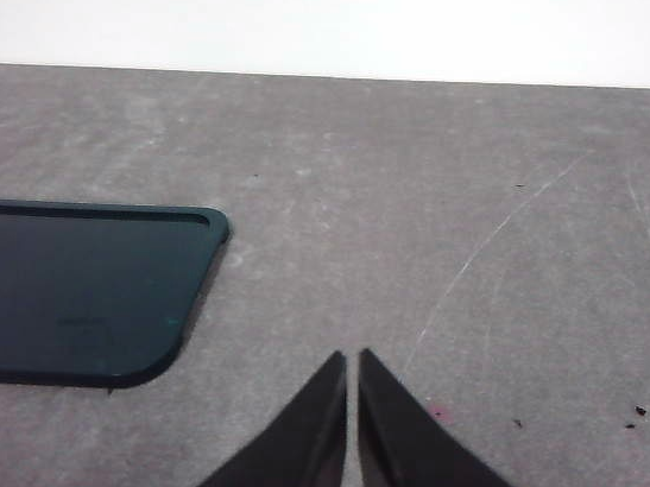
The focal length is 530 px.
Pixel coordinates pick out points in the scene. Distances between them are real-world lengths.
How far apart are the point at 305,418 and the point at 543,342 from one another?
0.240 m

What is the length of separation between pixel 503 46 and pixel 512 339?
481 millimetres

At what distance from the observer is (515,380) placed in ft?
0.889

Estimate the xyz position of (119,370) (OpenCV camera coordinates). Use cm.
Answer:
(-10.0, 6.2, 26.8)

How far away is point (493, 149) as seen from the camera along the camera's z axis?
515 millimetres

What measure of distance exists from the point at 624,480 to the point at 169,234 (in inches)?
11.78

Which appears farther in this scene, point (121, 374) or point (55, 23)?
point (55, 23)

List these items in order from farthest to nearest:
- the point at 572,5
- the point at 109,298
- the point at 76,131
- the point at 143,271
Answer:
1. the point at 572,5
2. the point at 76,131
3. the point at 143,271
4. the point at 109,298

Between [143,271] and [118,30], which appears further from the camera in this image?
[118,30]

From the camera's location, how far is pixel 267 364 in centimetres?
28.0

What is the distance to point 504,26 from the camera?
642 mm

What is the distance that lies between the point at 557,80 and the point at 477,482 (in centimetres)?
70.3

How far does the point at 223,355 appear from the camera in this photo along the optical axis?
0.286 metres

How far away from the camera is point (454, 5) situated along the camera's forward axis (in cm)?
63.4

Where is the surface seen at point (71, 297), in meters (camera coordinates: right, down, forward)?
(-0.146, 0.031, 0.319)

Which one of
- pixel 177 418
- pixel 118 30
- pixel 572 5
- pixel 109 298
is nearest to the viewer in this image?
pixel 177 418

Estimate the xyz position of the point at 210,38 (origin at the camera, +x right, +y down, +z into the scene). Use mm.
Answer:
(-142, -257, 678)

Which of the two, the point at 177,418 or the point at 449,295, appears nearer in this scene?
the point at 177,418

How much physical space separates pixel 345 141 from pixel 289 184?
10.4 centimetres

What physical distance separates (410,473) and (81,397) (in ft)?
0.761

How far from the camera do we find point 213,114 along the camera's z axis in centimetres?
58.1

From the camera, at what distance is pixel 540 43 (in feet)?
2.130

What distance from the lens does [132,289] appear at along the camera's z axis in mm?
326
